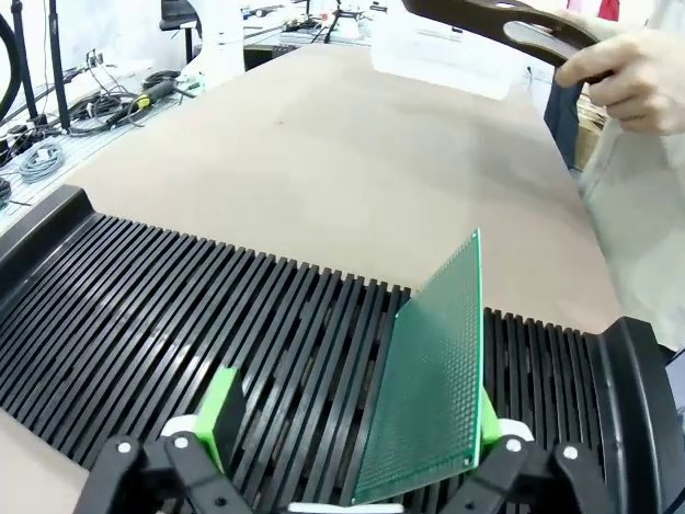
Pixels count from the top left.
- distance the spot at pixel x=264, y=69 to the spot at pixel x=512, y=95 (cm): 55.1
- lens-to-spot at pixel x=116, y=398 distance (cm): 17.2
- the spot at pixel x=116, y=398 distance from the spot at pixel x=480, y=138 (cm): 55.3
- the spot at pixel x=183, y=338 z-depth (cm): 20.8
- the spot at pixel x=545, y=219 range from camera (cm): 38.7
- camera depth of the spot at pixel x=512, y=95 (cm): 78.9
- true distance the spot at pixel x=493, y=213 to the spot at pixel x=183, y=338 (cm): 31.6
- the spot at pixel x=480, y=138 observed depth (cm): 54.3
